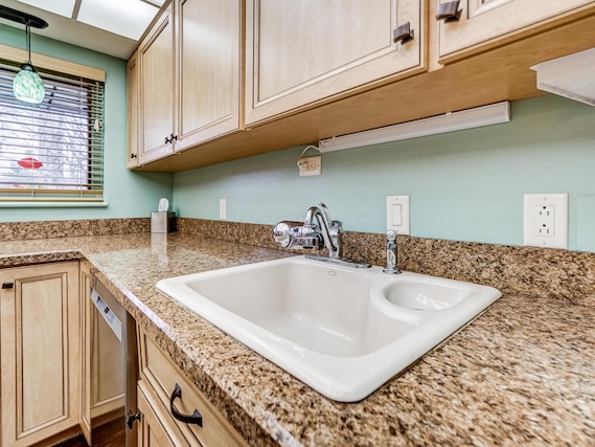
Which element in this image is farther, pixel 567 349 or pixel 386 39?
pixel 386 39

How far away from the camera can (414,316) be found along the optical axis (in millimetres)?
502

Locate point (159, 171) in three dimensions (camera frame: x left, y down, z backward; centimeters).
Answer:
(95, -36, -208)

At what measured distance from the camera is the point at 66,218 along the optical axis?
1.76 m

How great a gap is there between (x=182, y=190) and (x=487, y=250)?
74.9 inches

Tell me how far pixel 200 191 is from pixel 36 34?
116 cm

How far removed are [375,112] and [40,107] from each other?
191cm

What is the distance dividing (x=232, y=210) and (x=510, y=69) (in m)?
1.32

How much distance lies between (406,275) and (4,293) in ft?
4.95

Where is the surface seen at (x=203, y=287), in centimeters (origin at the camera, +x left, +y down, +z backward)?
(24, 16, -75)

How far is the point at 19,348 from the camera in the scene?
1.24 meters

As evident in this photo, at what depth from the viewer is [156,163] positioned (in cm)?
173

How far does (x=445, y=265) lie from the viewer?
760mm

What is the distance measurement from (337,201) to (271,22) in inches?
22.4

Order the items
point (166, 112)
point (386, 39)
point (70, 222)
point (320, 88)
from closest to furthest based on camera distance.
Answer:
1. point (386, 39)
2. point (320, 88)
3. point (166, 112)
4. point (70, 222)

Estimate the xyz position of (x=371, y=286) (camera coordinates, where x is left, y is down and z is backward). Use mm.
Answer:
(-183, 155, -732)

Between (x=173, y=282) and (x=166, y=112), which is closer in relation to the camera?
(x=173, y=282)

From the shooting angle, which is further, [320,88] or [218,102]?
[218,102]

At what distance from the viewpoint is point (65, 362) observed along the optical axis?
4.36ft

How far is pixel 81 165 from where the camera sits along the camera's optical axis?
1.82 m

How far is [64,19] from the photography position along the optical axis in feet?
4.75

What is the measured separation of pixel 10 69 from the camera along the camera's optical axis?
5.20 feet

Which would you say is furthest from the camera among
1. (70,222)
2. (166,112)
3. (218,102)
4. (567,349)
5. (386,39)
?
(70,222)
